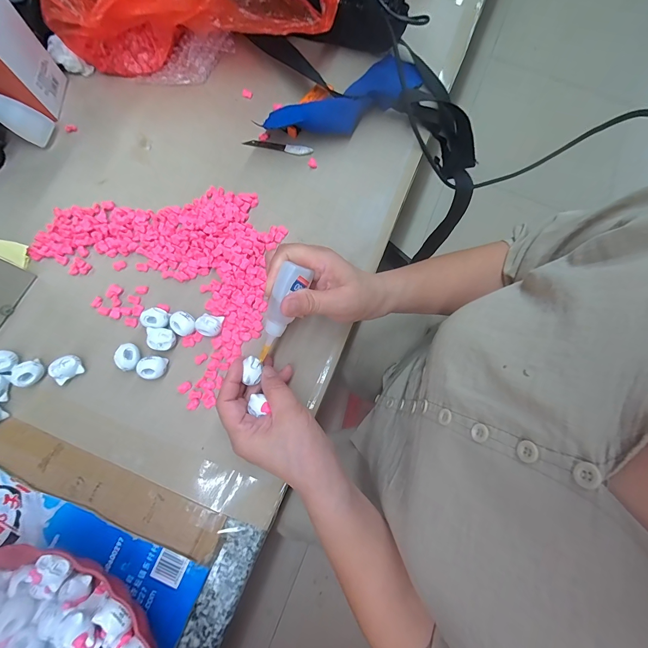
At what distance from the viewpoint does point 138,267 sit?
35.1 centimetres

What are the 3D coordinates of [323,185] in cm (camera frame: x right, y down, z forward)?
(0.0, -16.2, 38.6)

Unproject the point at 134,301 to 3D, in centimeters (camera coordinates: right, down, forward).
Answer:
(-19.8, -2.3, 34.3)

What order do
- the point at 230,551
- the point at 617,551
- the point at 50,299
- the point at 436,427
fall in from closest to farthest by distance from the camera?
the point at 617,551 < the point at 436,427 < the point at 230,551 < the point at 50,299

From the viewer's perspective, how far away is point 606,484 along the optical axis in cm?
15.3

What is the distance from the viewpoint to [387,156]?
0.395 meters

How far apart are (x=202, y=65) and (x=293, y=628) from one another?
1.285 metres

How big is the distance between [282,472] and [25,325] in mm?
303

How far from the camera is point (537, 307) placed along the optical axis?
0.228 metres

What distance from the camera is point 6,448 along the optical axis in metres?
0.306

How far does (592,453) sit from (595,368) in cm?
4.6

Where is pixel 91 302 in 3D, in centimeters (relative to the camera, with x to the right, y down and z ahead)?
(-24.1, -2.2, 34.2)

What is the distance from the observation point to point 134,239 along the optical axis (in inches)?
14.01

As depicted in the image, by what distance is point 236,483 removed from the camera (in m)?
0.308

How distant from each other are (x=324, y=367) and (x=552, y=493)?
210mm

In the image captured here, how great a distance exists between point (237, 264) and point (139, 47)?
0.311 m

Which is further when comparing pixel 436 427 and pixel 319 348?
pixel 319 348

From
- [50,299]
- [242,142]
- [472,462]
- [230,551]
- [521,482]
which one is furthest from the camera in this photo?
[242,142]

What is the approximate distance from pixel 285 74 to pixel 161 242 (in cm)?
26.7

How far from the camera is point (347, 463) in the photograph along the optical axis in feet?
1.532

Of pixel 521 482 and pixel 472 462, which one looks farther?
pixel 472 462

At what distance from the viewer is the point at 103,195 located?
37.7 centimetres
